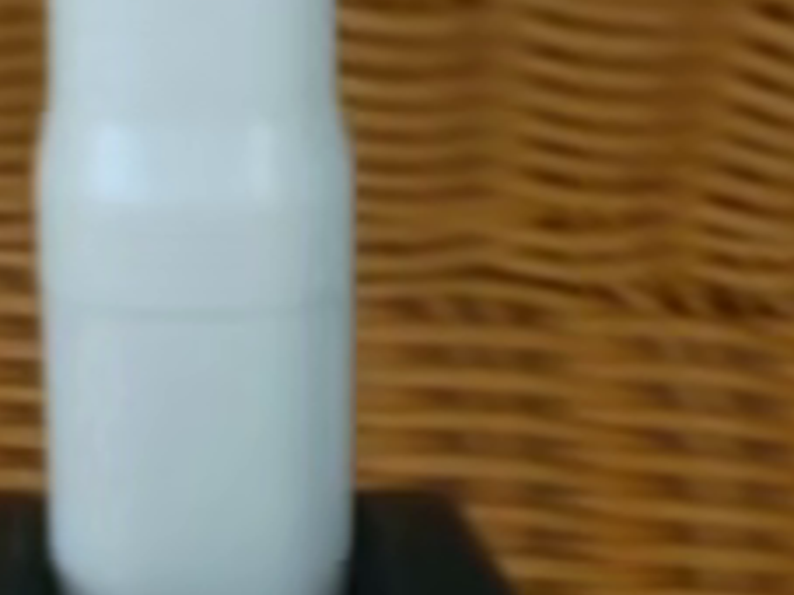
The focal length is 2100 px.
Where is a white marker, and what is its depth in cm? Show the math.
Location: (190, 145)
Edge pixels: (40, 208), (351, 208)
Apparent span = 351 - 40 = 311 px
Real span ≈ 1.5 cm
Distance from the camera = focal length * real span / apparent span = 2100 * 1.5 / 311 = 10.1 cm
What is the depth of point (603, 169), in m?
0.254
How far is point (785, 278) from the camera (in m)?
0.269
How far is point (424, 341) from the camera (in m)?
0.272
